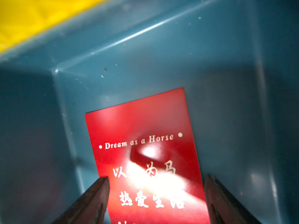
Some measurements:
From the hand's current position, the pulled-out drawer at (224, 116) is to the right.
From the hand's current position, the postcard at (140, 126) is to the left.
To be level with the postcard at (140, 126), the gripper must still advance 0.032 metres.
